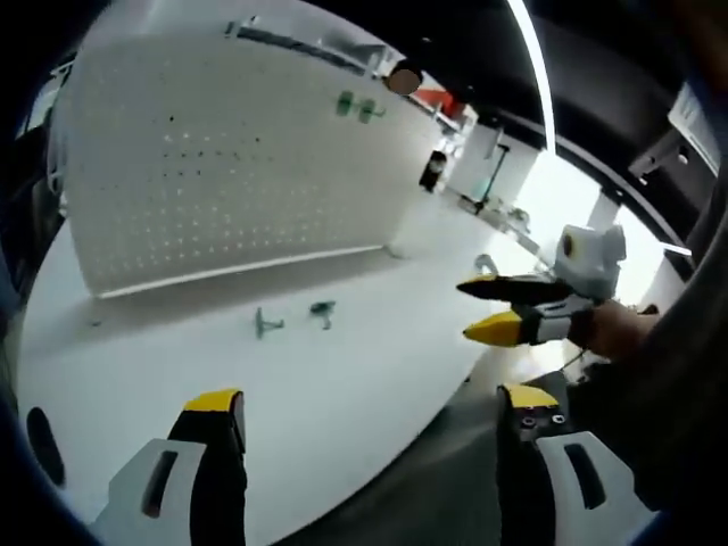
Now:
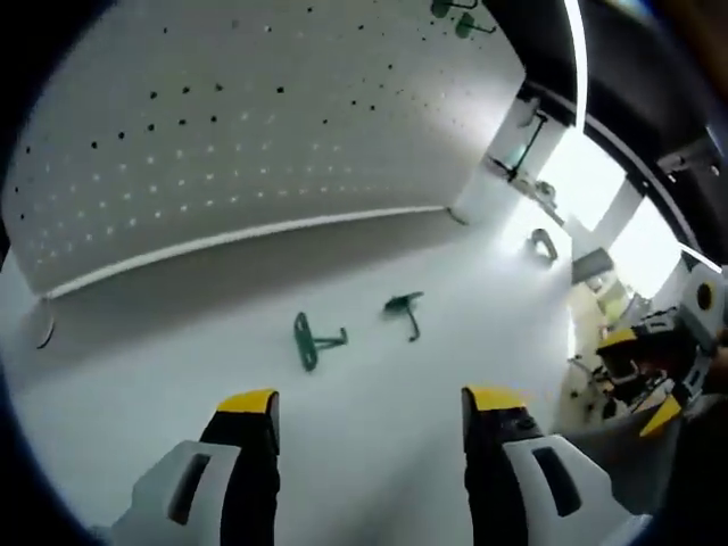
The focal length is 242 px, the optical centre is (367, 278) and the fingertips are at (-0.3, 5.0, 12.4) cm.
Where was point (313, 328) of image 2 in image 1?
[264, 316]
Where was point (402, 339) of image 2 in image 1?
[318, 328]
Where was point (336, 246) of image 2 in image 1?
[287, 276]
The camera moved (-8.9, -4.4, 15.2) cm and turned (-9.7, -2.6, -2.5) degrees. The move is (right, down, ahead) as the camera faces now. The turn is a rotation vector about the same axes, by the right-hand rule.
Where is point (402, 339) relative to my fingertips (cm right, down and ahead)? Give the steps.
Same point in image 1: (318, 328)
Lens distortion: small
Corrected for the turn = (318, 328) rotated by (9.7, 2.6, 2.5) degrees = (329, 284)
Disparity in x = 329 - 402 = -73 px
Pixels from centre = 329 - 367 = -38 px
Depth = (focal length × move right - pixels from centre × move ahead) / disparity = (242 × (-8.9) - (-38) × 15.2) / (-73) = (-2153.8 - (-577.6)) / (-73) = -1576.2 / (-73) = 21.6 cm
Right of the camera ≈ 3.1 cm
Down from the camera ≈ 5.6 cm
Offset = (right, down, depth) - fingertips = (3.1, 5.6, 21.6) - (-0.3, 5.0, 12.4) = (3.4, 0.6, 9.2) cm
Would closing now pinch that exact spot? no
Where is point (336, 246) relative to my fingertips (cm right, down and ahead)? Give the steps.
Same point in image 1: (287, 276)
Lens distortion: too large to triangulate
Estimated depth ≈ 27.0 cm
Right of the camera = (x - centre x) × depth / focal length = (336 - 367) × 27.0 / 242 = -3.5 cm
Down from the camera = (y - centre y) × depth / focal length = (246 - 278) × 27.0 / 242 = -3.6 cm
Offset = (right, down, depth) - fingertips = (-3.5, -3.6, 27.0) - (-0.3, 5.0, 12.4) = (-3.2, -8.6, 14.6) cm
Would closing now pinch that exact spot? no
